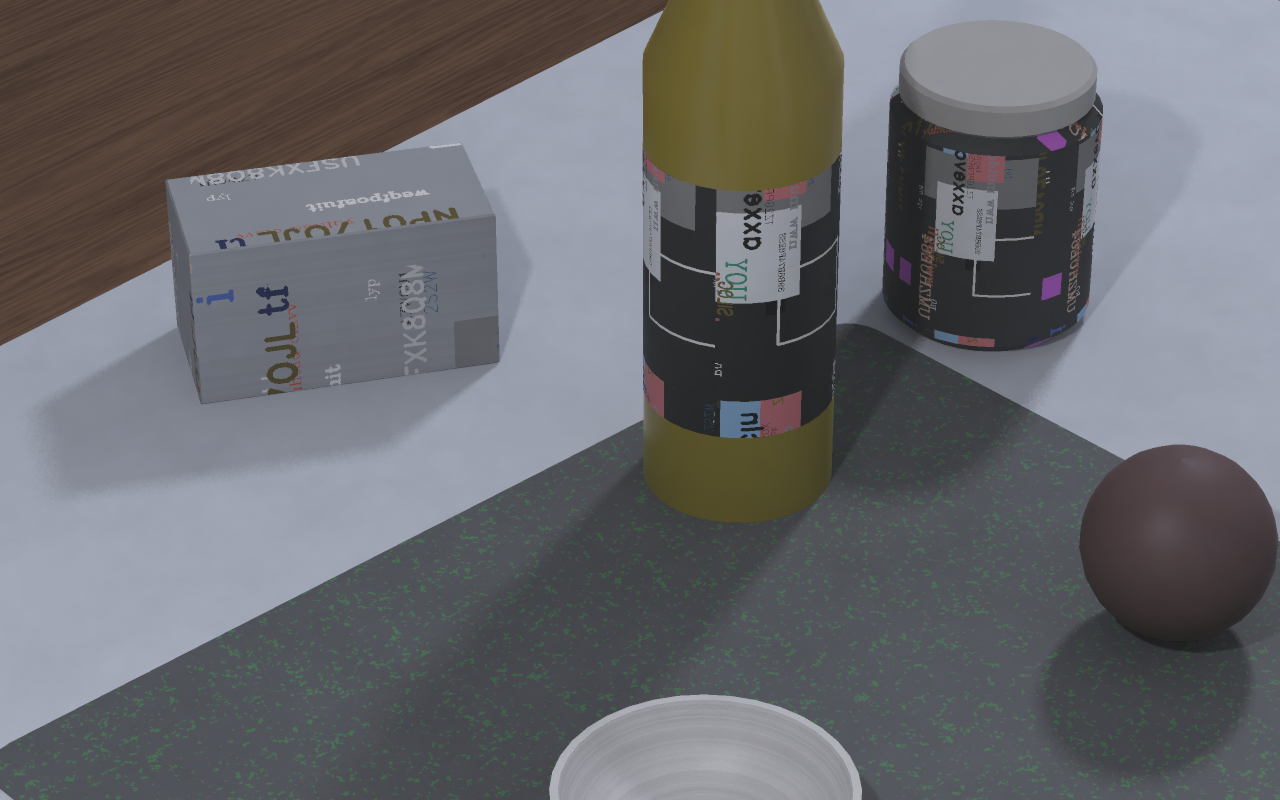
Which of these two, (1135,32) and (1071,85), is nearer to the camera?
(1071,85)

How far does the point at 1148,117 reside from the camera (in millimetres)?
1719

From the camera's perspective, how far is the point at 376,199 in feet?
4.944

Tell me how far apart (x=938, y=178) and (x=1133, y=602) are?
24.1 centimetres

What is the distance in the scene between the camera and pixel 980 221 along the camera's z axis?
1.502 meters

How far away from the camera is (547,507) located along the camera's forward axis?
4.736ft

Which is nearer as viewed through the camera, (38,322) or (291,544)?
(291,544)

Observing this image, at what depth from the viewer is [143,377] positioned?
5.009ft

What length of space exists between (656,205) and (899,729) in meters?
0.220

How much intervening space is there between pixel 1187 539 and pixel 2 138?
190.4 cm

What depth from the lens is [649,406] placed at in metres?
1.434

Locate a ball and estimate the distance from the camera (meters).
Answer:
(1178, 543), 1.321 meters

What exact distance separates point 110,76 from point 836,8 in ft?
4.750

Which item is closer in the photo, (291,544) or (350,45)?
(291,544)

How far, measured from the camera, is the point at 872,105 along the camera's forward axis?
1730 millimetres

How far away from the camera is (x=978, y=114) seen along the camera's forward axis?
58.28 inches

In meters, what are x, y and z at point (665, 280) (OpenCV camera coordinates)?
(0.010, -0.046, 1.390)

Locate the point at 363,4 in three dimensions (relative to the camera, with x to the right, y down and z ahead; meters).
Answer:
(-0.249, -0.356, 3.267)
